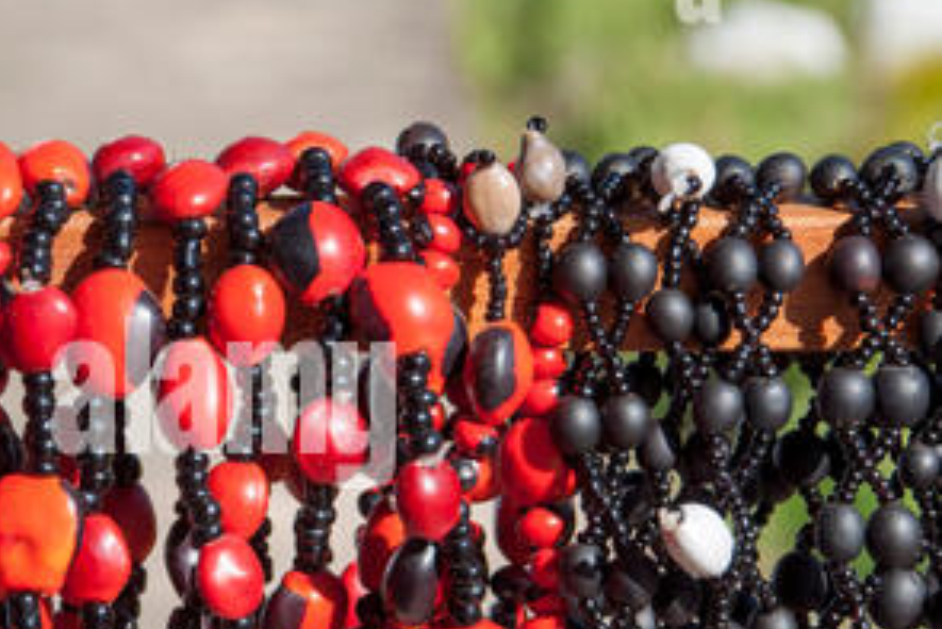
* **the red seed bead at 116,333 measured length:** 0.012 metres
* **distance between the red seed bead at 116,333 and the glossy black seed at 413,582:** 0.040 metres
